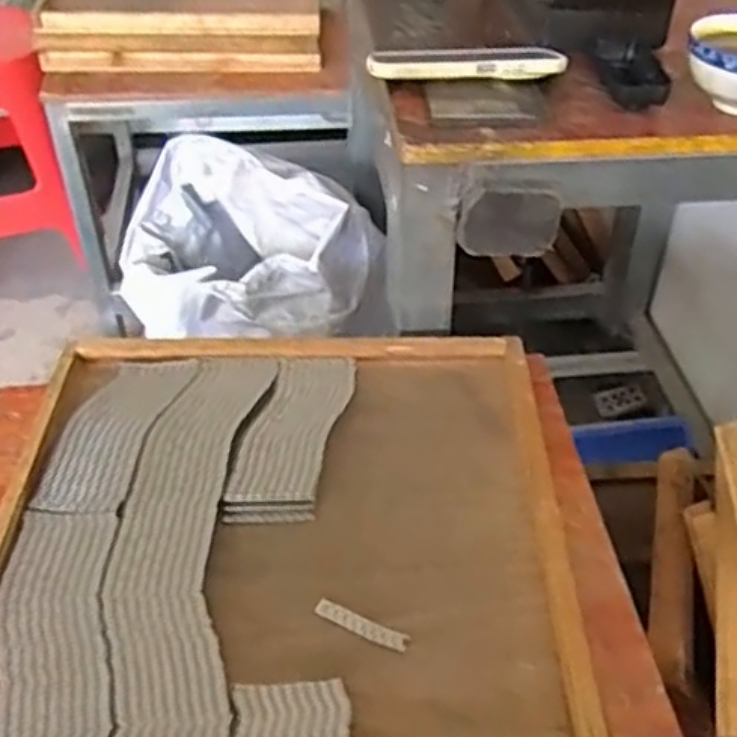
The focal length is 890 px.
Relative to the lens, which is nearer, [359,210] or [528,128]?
[528,128]

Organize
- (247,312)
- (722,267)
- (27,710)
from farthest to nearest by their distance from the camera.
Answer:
(722,267)
(247,312)
(27,710)

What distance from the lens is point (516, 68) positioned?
755 millimetres

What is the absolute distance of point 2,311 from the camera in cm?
178.9

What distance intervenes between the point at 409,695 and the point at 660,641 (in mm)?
257

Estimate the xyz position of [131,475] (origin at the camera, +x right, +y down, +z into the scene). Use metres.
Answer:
(-0.178, 0.081, 0.693)

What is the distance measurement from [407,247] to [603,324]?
0.866m

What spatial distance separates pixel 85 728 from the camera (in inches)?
21.23

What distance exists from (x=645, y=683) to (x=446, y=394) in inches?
11.66

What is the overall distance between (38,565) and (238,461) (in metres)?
0.157

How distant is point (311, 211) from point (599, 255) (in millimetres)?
618

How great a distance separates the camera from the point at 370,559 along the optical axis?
2.117 ft

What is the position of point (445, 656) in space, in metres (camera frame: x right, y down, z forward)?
(0.051, 0.188, 0.578)

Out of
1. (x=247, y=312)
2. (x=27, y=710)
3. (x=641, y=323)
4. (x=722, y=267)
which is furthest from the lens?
(x=641, y=323)

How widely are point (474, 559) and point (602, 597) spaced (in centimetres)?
10.0

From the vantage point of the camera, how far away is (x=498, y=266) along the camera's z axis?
147.4 cm

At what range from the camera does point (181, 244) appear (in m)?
1.244

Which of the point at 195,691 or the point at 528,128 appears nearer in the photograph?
the point at 195,691

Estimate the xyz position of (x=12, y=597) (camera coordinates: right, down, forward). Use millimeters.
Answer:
(-232, 150, 606)

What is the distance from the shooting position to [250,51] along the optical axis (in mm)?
1317

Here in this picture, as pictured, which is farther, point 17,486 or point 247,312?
point 247,312

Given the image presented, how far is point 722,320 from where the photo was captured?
125.0cm

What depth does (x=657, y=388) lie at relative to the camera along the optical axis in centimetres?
136.6
